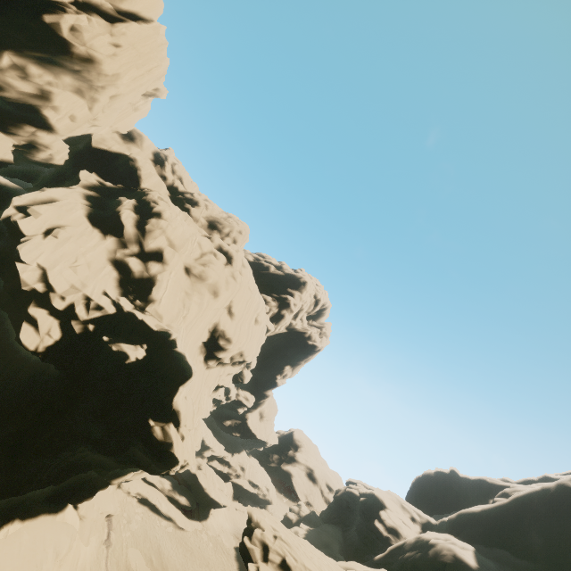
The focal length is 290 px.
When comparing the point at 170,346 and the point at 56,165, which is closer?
the point at 170,346

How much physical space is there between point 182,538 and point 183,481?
986 centimetres

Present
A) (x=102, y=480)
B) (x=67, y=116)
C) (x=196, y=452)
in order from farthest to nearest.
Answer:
(x=196, y=452) > (x=102, y=480) > (x=67, y=116)

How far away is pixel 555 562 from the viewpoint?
112 ft

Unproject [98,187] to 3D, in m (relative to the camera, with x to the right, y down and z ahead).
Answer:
(-20.41, -10.67, 31.17)

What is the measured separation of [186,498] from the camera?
44562 millimetres

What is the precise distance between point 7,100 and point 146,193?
1262cm

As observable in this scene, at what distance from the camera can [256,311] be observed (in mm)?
35656

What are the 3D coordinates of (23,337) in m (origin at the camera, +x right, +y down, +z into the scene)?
(-14.19, 2.83, 15.48)

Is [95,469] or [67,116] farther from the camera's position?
[67,116]

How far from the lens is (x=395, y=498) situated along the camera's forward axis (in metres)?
47.7

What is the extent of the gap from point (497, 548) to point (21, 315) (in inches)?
2279

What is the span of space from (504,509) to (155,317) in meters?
54.3

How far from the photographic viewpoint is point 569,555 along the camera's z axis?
33375mm

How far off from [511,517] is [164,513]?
48658 mm

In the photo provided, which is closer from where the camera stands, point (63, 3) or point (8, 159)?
point (63, 3)

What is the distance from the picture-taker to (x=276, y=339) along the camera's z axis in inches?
2312

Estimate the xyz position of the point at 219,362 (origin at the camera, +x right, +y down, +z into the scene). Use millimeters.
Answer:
(-7232, 8397, 31062)

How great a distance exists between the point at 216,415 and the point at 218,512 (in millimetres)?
18384

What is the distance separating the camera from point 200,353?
28172 mm

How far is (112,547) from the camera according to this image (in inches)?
1254

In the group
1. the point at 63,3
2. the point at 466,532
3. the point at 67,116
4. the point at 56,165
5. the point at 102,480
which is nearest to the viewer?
the point at 63,3

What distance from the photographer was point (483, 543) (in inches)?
1484
